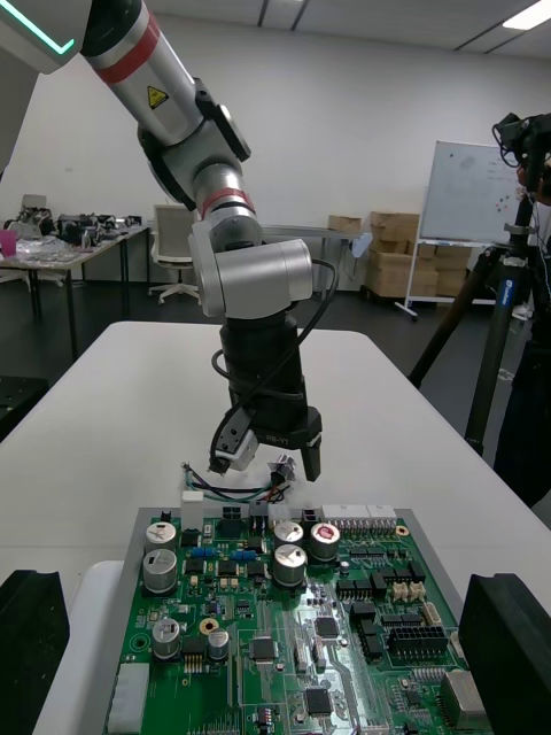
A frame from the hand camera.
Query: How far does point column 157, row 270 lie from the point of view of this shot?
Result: About 518.5 cm.
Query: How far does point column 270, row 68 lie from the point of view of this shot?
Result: About 488.4 cm.
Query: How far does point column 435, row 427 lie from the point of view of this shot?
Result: About 78.6 cm.
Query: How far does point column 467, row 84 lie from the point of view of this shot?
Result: About 511.0 cm.
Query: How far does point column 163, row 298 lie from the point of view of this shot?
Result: About 478.3 cm.
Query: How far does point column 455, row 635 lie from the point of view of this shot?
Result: About 22.8 cm.
